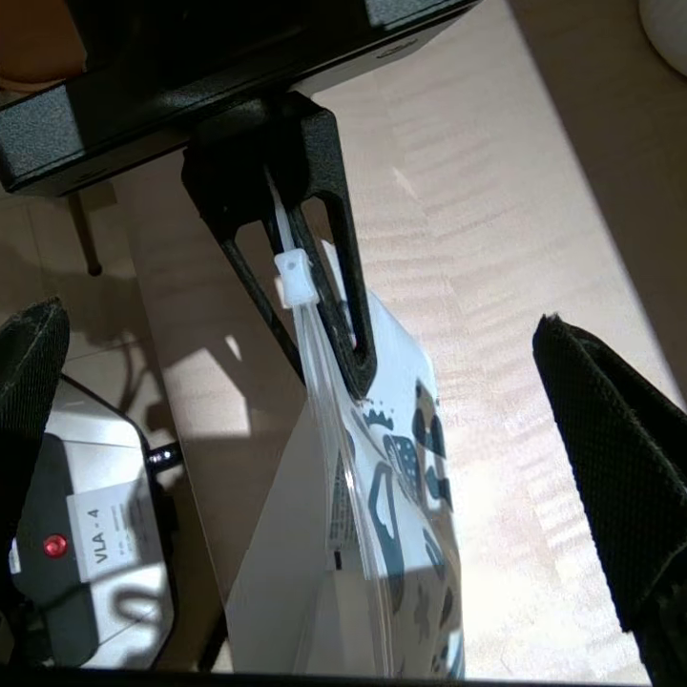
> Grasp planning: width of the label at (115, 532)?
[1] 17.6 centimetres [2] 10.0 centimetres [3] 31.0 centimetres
2
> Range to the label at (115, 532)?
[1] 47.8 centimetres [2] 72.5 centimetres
2
